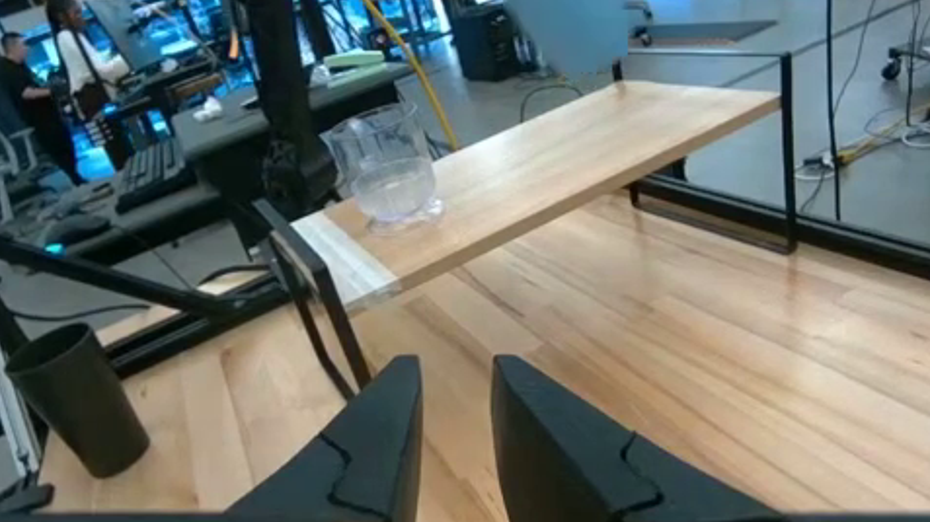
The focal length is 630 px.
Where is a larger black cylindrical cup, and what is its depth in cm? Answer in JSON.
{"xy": [61, 371], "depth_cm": 52.7}
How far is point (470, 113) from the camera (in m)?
3.856
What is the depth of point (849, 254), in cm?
54.0
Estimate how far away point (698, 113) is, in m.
0.528
